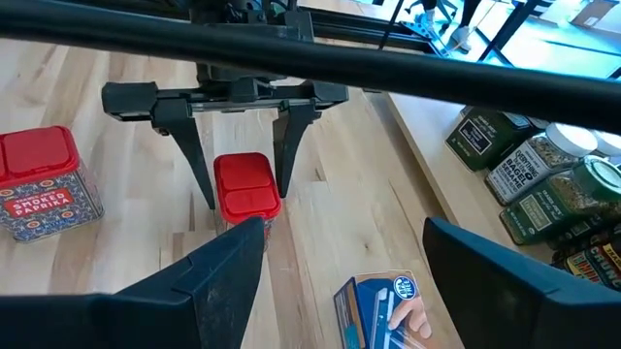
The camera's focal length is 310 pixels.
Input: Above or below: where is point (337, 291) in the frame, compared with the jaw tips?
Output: Below
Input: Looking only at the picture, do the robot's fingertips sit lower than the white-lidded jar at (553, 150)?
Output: Yes
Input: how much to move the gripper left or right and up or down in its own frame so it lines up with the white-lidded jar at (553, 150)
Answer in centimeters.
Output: 23.1 centimetres to the right and 3.1 centimetres down
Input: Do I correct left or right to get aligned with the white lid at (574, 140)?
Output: Right
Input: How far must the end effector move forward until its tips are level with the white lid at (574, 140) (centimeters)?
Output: 20.1 centimetres
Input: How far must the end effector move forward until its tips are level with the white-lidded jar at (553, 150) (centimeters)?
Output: 21.1 centimetres
